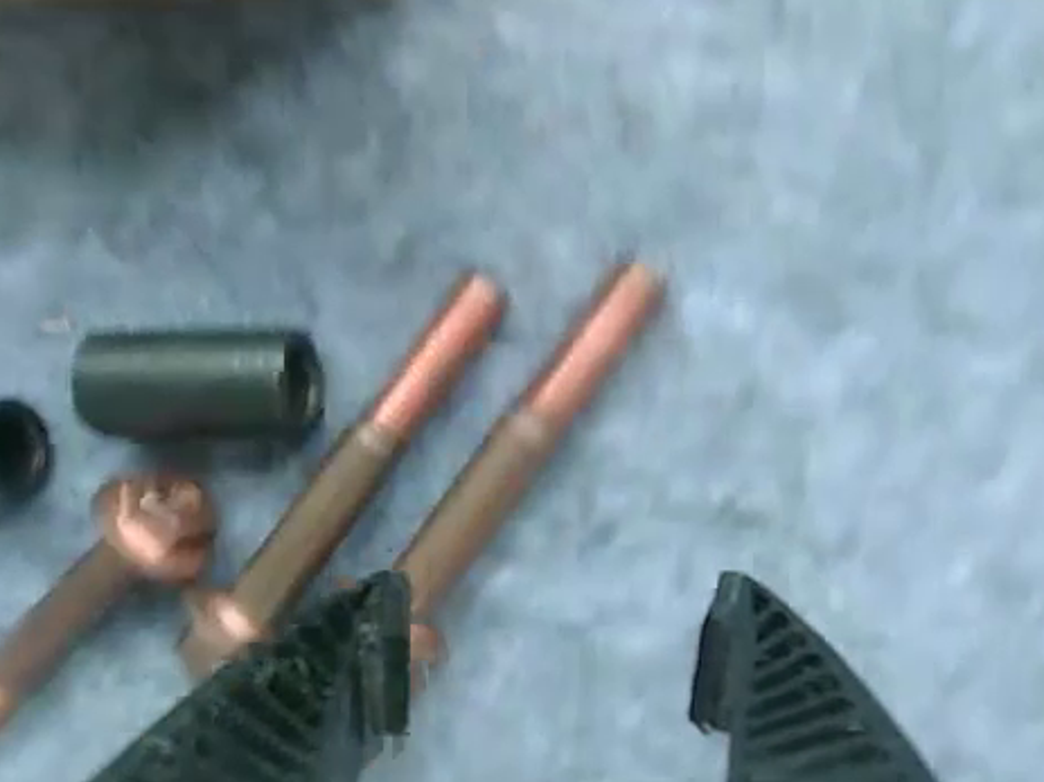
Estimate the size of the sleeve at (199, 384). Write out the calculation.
Actual size ≈ 3.7 cm
Endpoints: (71, 384), (323, 384)
Size in pixels = 323 - 71 = 252 px
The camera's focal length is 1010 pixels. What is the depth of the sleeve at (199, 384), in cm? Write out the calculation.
Distance = focal length · actual size / size in pixels = 1010 · 3.7 / 252 = 14.8 cm
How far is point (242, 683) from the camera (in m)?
0.103
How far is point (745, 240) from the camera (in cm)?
14.8
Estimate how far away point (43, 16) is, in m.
0.169
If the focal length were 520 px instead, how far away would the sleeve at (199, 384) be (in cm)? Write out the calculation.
Distance = focal length · actual size / size in pixels = 520 · 3.7 / 252 = 7.6 cm
